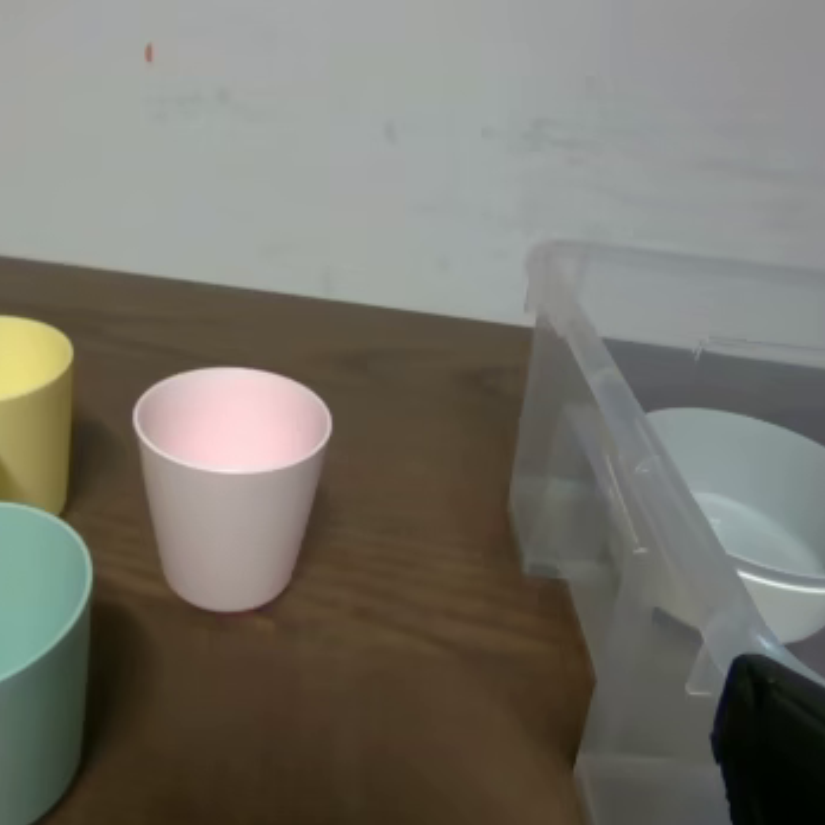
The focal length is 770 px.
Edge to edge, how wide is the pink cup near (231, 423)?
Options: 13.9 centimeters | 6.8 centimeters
6.8 centimeters
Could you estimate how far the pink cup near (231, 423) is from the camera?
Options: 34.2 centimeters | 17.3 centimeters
34.2 centimeters
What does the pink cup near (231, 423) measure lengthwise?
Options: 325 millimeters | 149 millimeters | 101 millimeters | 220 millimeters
101 millimeters
